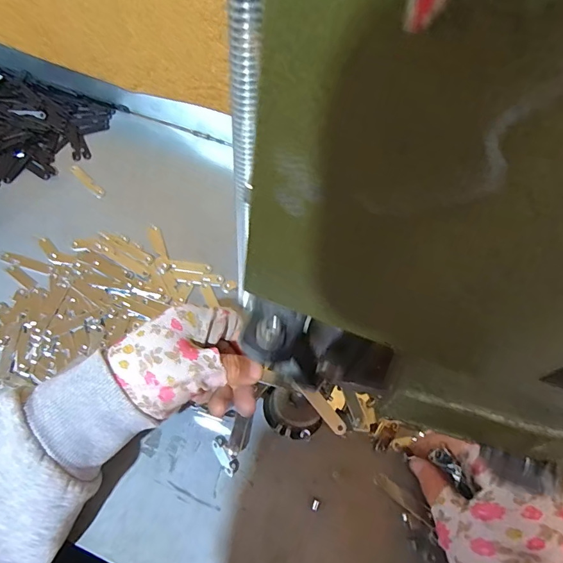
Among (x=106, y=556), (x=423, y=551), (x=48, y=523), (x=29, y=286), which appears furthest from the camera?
(x=29, y=286)

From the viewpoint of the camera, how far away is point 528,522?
0.800 ft

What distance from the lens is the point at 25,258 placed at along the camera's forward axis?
373 millimetres

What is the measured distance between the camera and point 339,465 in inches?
12.68

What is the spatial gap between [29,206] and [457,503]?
44.3 cm

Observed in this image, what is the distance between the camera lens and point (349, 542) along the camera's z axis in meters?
0.29

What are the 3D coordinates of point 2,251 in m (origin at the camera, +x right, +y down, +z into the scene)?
(-0.262, -0.027, 0.371)

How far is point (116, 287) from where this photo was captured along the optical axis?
36.9 cm

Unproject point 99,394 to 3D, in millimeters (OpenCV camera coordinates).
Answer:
(-113, 70, 246)

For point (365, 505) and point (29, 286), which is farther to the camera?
point (29, 286)

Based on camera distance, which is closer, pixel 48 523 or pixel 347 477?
pixel 48 523

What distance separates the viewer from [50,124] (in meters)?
0.46

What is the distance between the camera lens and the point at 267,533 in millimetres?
293

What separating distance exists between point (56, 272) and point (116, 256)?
56 millimetres

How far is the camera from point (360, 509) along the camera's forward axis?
1.006 feet

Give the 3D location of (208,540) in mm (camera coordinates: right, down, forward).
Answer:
(-53, 183, 288)

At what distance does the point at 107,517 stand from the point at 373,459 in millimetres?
200

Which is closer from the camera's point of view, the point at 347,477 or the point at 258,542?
the point at 258,542

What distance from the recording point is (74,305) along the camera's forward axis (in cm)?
35.5

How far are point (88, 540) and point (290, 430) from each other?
164 mm

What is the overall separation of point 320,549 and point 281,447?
0.236 feet

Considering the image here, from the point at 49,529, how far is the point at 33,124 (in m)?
0.41

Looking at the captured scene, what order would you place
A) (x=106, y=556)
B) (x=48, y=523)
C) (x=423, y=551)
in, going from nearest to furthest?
(x=48, y=523)
(x=106, y=556)
(x=423, y=551)
